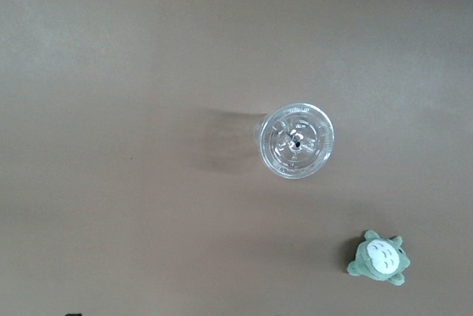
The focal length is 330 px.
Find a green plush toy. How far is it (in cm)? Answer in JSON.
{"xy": [382, 260], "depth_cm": 57.6}
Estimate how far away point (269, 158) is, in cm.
43.3
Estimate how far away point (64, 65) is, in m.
0.516
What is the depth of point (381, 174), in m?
0.597
